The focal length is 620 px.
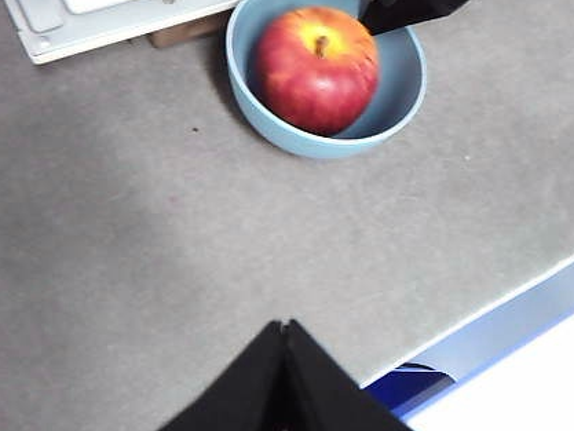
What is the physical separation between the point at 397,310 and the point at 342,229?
59 mm

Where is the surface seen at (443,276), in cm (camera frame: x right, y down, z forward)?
(9.8, 3.8, 39.2)

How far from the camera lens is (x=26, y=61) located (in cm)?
37.6

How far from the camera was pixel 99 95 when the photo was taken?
0.379 meters

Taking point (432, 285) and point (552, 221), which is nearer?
point (432, 285)

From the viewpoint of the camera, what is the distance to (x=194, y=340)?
34.5 centimetres

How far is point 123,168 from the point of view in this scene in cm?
36.8

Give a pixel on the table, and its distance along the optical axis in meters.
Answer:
(39, 241), 0.343 meters

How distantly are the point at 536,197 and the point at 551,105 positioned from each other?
7.7 centimetres

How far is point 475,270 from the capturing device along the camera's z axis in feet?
1.307

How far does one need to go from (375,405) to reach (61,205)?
297 millimetres

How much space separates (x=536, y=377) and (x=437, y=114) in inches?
7.17

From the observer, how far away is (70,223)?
35.0 centimetres

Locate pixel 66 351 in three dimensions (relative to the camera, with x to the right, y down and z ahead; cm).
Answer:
(-11.5, 7.2, 32.8)

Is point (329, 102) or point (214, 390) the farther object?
point (329, 102)

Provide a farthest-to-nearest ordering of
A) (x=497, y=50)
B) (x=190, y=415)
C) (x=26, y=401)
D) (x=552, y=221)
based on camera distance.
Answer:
(x=497, y=50)
(x=552, y=221)
(x=26, y=401)
(x=190, y=415)

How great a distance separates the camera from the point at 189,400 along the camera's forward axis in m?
0.334

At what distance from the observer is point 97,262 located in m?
0.347
